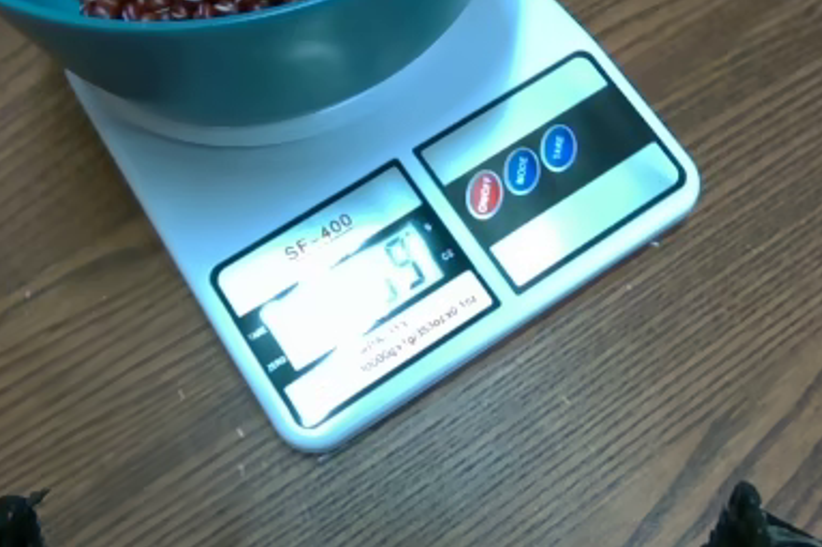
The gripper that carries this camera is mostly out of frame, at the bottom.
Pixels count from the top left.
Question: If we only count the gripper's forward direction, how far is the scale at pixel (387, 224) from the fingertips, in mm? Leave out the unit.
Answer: 127

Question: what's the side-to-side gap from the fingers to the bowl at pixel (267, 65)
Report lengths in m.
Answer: left 0.025

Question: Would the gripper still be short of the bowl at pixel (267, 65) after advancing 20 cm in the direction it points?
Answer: nope

